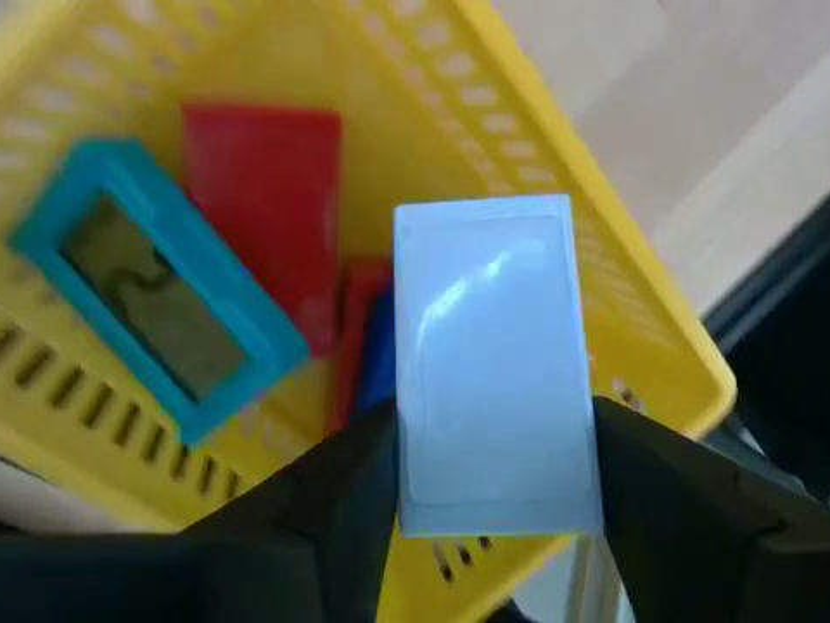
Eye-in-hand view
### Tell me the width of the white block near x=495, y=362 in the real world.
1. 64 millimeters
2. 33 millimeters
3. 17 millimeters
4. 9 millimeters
2

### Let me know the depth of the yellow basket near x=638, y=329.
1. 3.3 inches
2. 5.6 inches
2

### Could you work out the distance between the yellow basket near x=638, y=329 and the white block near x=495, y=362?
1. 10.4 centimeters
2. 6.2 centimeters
2

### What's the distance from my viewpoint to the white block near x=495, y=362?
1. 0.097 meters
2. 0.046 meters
1

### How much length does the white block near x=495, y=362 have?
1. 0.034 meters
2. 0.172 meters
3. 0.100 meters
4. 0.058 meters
4

